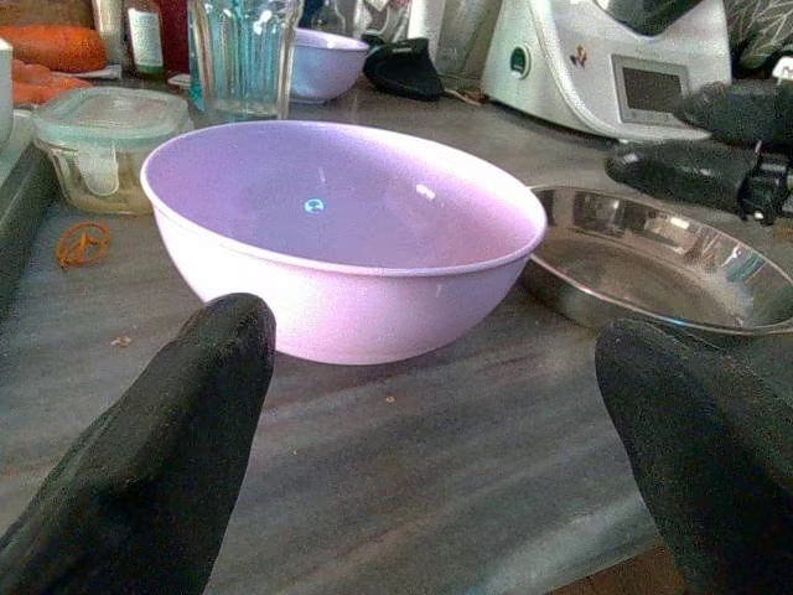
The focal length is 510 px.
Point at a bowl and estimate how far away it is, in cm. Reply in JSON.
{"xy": [335, 237], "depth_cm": 24.3}
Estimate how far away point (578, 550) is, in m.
0.145
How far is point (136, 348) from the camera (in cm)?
18.4
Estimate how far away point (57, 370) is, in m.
0.168
